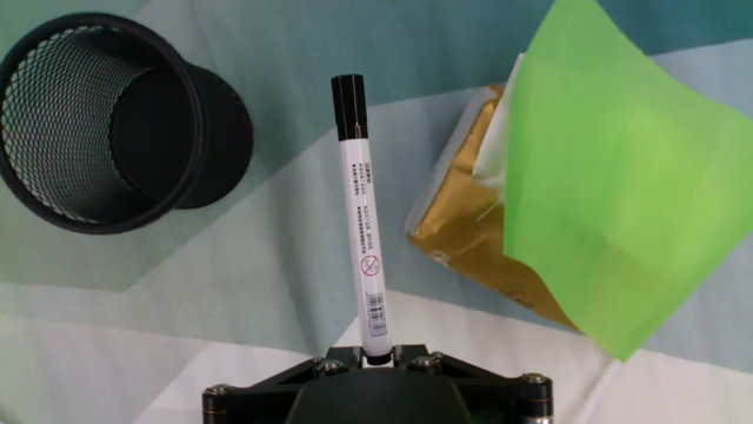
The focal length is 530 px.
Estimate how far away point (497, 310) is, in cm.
32.7
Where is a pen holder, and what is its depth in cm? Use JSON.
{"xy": [126, 140], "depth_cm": 31.0}
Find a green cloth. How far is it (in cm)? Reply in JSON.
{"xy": [628, 218], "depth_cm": 26.3}
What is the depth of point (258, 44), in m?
0.31
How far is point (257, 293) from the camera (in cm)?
32.4
